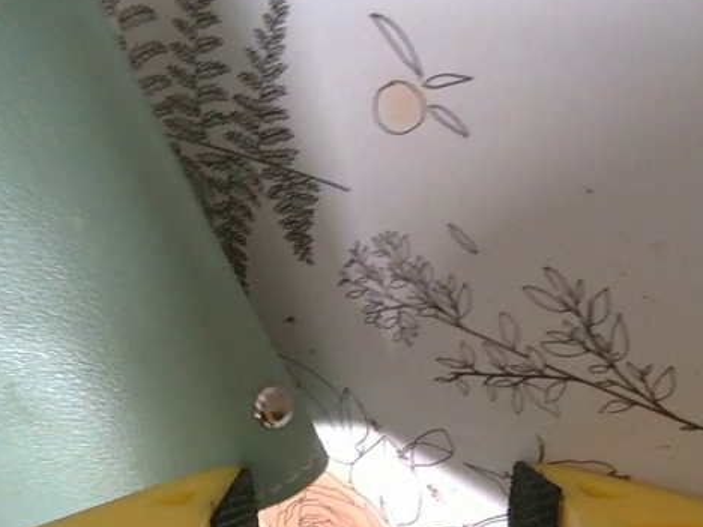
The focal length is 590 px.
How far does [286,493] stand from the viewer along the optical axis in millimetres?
98

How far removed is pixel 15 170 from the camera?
0.081 metres

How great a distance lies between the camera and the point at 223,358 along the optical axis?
0.093 meters

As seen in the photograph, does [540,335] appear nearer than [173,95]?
Yes

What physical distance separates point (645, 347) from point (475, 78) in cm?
4.2

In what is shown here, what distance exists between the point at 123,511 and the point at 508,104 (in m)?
0.073

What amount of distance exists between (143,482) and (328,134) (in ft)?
0.203

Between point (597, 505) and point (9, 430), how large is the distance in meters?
0.087

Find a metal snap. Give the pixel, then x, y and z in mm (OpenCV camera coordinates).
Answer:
(272, 406), at (-13, 23, 95)

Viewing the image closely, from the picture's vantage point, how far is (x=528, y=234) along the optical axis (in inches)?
3.13

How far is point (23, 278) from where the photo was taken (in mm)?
84

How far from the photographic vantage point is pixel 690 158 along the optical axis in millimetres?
66

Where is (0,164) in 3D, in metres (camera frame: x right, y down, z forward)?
(-0.047, -0.013, 0.081)

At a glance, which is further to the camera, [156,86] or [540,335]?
[156,86]

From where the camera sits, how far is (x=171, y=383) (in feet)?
0.296

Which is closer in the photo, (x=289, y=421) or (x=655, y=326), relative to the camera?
(x=655, y=326)

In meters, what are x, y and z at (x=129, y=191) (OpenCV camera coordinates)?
(-0.032, -0.010, 0.087)

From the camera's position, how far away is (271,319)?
0.373 ft

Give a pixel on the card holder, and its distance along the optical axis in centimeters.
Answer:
[48, 283], 8.5 centimeters
